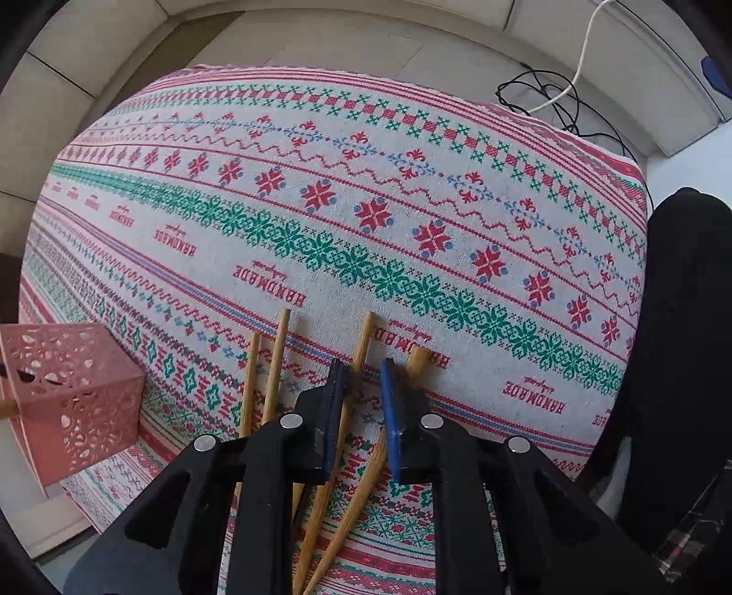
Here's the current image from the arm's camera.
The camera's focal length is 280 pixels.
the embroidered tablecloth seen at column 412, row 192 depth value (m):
0.12
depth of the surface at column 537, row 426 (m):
0.11
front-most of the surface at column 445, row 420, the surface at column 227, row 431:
surface at column 445, row 420
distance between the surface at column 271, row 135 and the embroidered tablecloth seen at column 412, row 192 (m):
0.09
